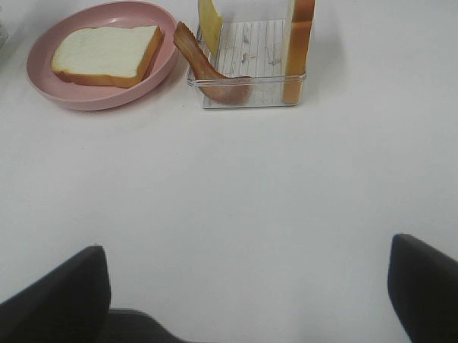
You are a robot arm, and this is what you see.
To line the gripper up with the bread slice at [105, 56], it should move 0.168 metres left and 0.031 metres up.
The image puts the bread slice at [105, 56] at a depth of 0.490 metres.
